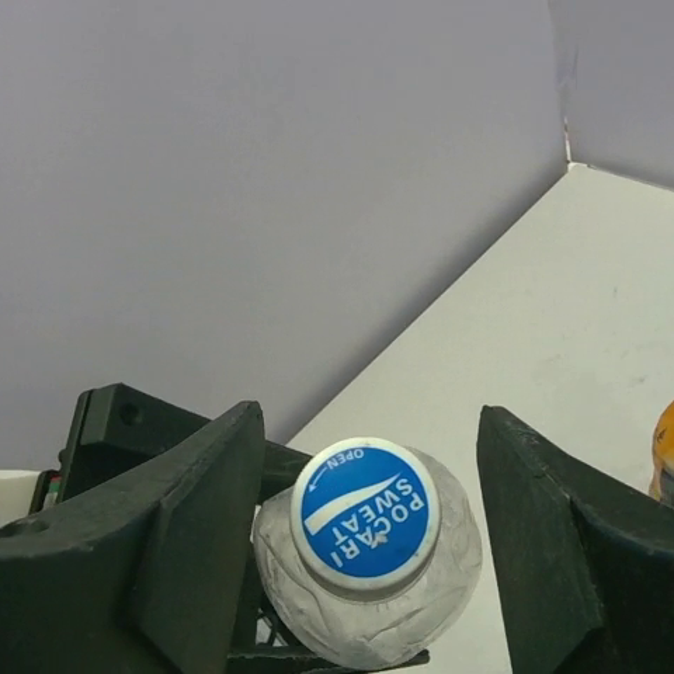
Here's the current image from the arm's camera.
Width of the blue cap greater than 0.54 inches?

yes

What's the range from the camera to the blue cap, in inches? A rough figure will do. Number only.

5

